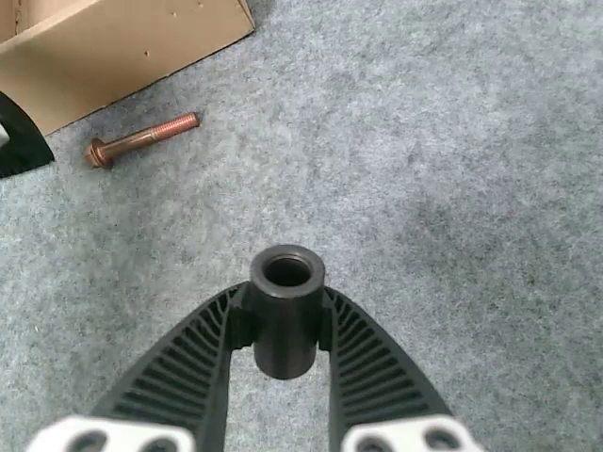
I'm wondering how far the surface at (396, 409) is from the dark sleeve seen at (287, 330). About 40 mm, straight-line.
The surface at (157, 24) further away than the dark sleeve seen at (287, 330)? Yes.
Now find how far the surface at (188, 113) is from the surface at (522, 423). It comes to 242 mm.
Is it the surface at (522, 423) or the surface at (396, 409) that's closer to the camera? Going with the surface at (396, 409).
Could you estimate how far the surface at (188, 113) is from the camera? Around 267 mm.
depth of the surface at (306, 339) About 120 mm from the camera.
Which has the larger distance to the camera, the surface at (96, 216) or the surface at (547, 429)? My answer is the surface at (96, 216).
